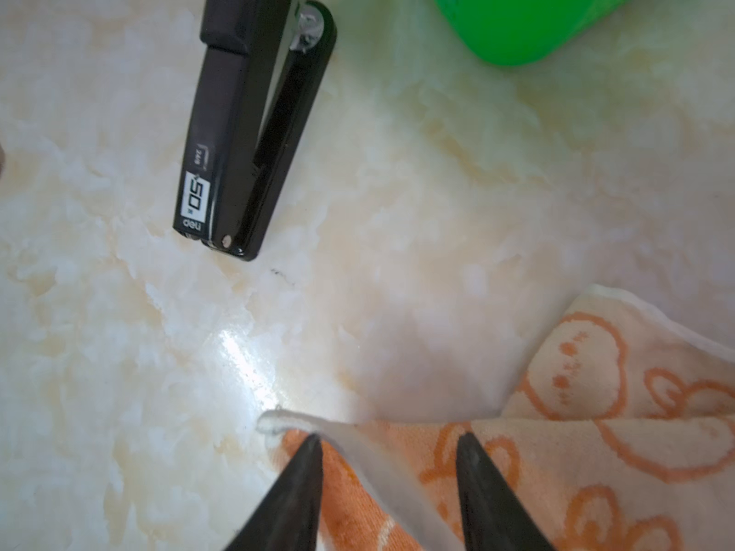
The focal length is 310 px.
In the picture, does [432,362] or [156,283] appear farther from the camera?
[156,283]

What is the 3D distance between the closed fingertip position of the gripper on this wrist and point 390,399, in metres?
0.069

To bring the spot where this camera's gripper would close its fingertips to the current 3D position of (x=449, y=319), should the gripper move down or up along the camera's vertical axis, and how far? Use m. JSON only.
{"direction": "up", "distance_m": 0.029}

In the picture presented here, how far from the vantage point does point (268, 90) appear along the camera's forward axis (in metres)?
0.159

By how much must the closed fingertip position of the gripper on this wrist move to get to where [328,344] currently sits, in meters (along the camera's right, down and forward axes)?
(-0.026, -0.015, 0.076)

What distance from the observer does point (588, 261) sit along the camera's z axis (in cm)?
15.4

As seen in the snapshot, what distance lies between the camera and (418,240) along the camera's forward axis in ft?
0.556

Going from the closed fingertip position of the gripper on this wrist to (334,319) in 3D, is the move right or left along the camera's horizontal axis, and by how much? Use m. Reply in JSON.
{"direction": "left", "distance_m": 0.023}

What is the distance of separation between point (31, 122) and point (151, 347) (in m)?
0.167

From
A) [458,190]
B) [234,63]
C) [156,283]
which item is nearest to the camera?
[234,63]

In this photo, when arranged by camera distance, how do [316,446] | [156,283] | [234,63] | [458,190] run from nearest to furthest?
[316,446]
[234,63]
[458,190]
[156,283]

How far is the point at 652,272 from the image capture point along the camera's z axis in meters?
0.149

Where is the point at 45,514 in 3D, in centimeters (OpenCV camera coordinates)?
(-17.9, 12.5, 18.4)

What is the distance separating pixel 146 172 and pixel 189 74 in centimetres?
6.4

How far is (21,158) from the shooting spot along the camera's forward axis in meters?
0.215

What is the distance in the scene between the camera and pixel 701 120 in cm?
15.3

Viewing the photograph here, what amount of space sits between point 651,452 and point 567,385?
0.037 metres

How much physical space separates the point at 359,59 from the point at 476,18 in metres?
0.069

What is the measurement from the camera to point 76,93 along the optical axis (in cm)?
21.5

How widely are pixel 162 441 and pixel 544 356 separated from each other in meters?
0.210

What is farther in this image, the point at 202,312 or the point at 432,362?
the point at 202,312

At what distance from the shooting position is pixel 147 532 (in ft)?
0.570

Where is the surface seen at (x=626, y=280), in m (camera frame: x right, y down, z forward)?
(0.134, 0.003, 0.150)

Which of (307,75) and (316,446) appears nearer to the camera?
(316,446)

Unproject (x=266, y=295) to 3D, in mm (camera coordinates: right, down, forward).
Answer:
(-57, 10, 179)

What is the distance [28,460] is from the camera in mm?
189

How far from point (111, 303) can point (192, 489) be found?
111 millimetres
